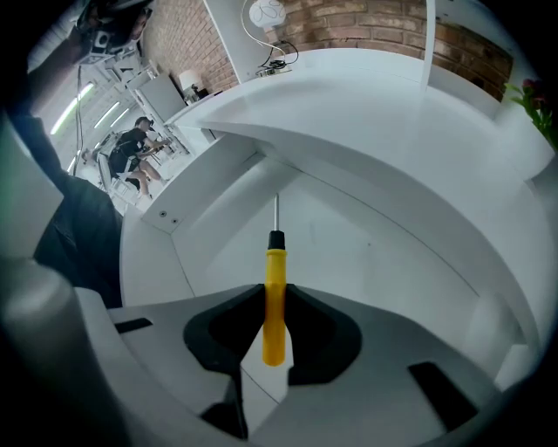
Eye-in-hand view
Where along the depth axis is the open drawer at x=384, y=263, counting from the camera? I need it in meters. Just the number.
0.131
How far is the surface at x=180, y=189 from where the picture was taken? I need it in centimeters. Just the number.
22.2
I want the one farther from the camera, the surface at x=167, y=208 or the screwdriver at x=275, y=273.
surface at x=167, y=208
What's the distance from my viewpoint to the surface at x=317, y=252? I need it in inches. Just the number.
6.4
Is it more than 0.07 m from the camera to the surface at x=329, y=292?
Yep
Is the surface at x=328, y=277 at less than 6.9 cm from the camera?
Nope
